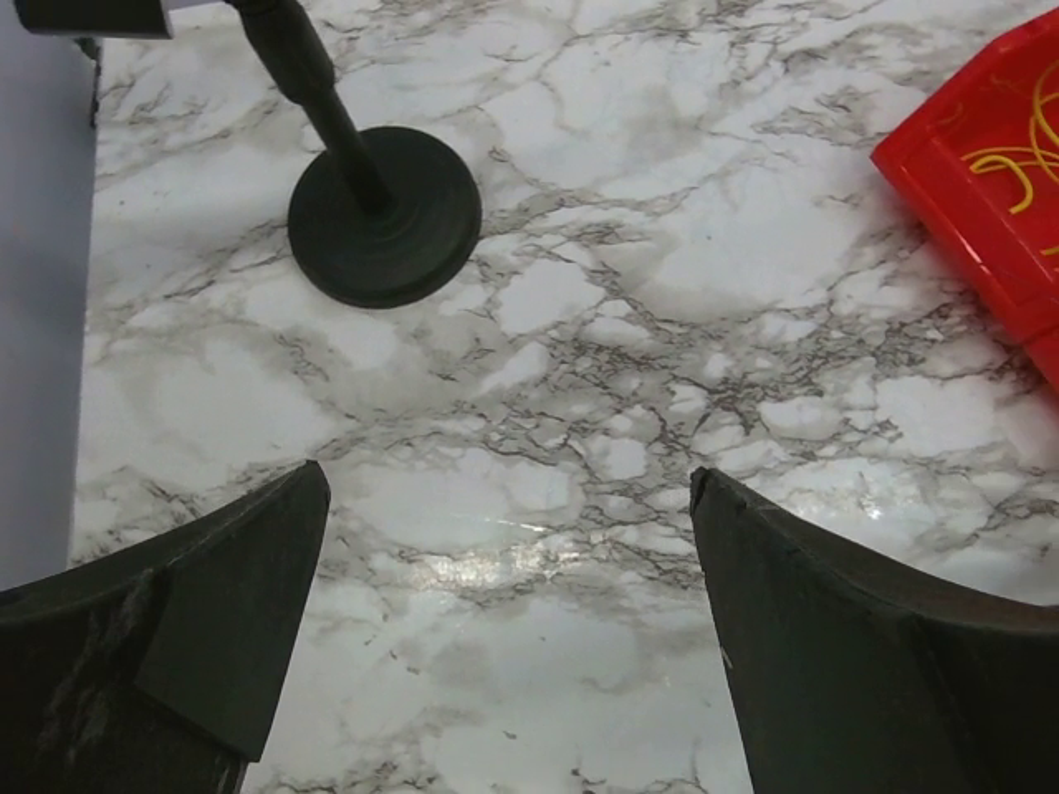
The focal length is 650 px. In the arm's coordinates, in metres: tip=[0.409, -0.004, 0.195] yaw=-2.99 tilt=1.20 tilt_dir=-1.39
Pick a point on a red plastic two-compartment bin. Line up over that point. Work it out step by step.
Red plastic two-compartment bin: pixel (950, 164)
Going straight down, the gripper lands at: (548, 558)
Gap right in the image: about 0.200 m
Gap up in the image: about 0.180 m
Image right, in the arm's axes = (cos(yaw), sin(yaw)) = (cos(-2.99), sin(-2.99)) = (-0.989, -0.151)
Image up, in the arm's axes = (-sin(yaw), cos(yaw)) = (0.151, -0.989)
Move = gap right * image right + gap up * image up = 0.200 * (-0.989, -0.151) + 0.180 * (0.151, -0.989) = (-0.171, -0.208) m
Goal = tip + move = (0.409, -0.004) + (-0.171, -0.208) = (0.238, -0.212) m
Length of the move = sqrt((-0.171)^2 + (-0.208)^2) = 0.269 m
Already lined up (within 0.02 m)? 0.269 >= 0.02, so no
